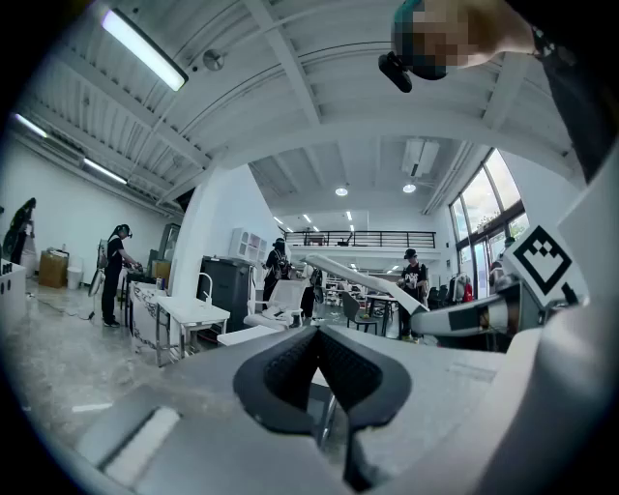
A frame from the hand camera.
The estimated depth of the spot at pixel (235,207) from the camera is 306 centimeters.
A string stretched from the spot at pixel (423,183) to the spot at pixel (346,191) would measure 324 centimeters.
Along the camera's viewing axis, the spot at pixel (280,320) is 139 centimeters out.
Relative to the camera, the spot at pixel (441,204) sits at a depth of 501 centimeters.
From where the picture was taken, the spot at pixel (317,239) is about 733 centimeters away.
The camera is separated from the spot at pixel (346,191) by 596 centimeters.
